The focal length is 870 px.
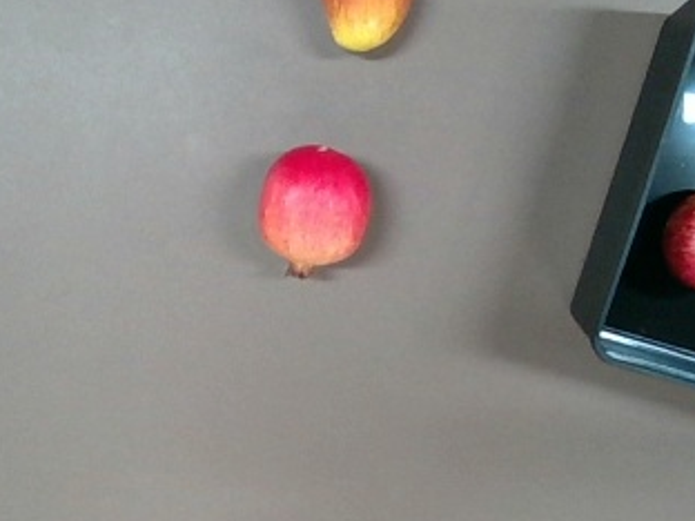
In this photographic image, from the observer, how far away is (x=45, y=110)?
2.000 ft

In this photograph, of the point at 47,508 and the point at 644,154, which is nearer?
the point at 644,154

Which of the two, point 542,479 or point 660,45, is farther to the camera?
point 542,479

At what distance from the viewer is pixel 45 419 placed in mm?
634

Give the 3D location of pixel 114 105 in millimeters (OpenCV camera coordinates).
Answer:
(-164, -109, 608)

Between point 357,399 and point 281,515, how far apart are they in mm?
105

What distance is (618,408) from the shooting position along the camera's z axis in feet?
2.049

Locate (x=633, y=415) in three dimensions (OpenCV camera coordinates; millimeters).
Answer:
(208, 113, 625)

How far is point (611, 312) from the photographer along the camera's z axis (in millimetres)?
615

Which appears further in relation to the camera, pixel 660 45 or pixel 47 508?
pixel 47 508

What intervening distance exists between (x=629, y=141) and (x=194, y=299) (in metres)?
0.321

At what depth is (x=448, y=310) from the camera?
2.031ft

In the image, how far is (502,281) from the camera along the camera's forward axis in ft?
2.022

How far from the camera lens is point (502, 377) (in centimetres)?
62.3

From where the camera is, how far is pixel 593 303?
54.6 cm

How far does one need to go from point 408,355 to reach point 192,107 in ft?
0.764

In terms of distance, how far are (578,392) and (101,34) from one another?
42.3 centimetres

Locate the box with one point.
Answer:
[635, 243]
